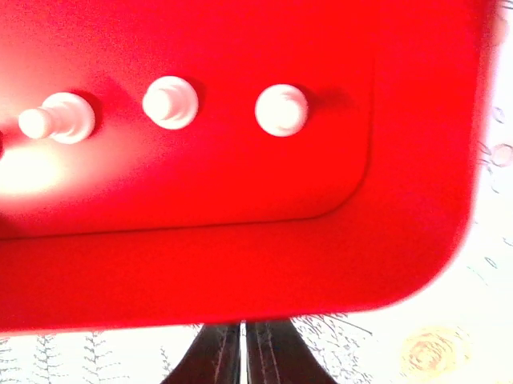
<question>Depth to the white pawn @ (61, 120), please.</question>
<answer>10.2 cm</answer>
